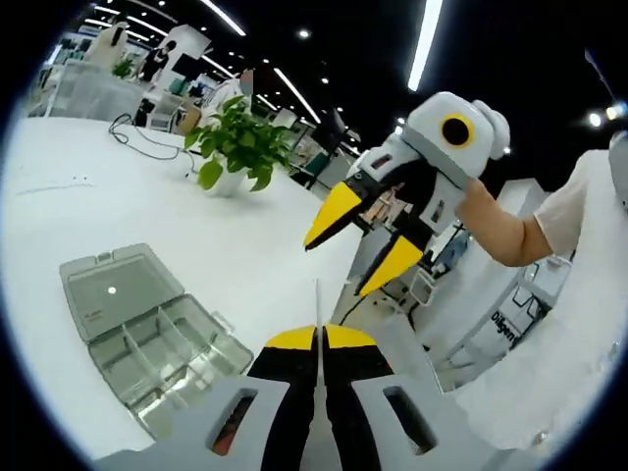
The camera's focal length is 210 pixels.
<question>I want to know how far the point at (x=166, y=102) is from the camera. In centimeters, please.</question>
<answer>164.6 centimeters</answer>
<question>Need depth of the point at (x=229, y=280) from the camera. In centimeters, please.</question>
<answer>34.4 centimeters</answer>
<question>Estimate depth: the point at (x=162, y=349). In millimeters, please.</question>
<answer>159 millimeters</answer>
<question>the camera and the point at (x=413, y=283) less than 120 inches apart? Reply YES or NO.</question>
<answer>YES</answer>
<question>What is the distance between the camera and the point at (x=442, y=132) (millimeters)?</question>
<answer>123 millimeters</answer>
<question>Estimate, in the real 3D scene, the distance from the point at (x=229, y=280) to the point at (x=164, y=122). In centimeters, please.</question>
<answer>281.6 centimeters</answer>
